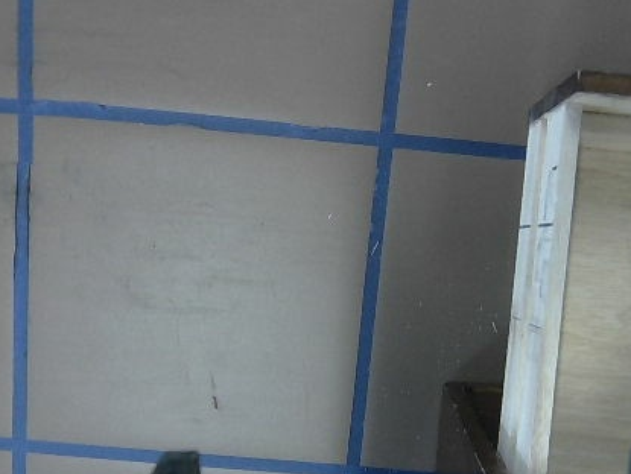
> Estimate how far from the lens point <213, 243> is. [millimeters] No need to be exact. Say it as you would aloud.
Four hundred eighty-five millimetres
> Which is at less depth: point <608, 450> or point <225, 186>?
Point <608, 450>
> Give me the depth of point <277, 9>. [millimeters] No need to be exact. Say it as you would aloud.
Four hundred sixty-eight millimetres
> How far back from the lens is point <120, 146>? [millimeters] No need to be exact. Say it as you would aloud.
Four hundred eighty-one millimetres
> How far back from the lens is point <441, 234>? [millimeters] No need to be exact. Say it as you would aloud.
Four hundred seventy-eight millimetres
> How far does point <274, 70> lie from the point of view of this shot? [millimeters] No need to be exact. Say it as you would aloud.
Four hundred seventy-two millimetres
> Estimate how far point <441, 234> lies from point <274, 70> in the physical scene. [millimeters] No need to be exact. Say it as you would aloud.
One hundred fifty-four millimetres
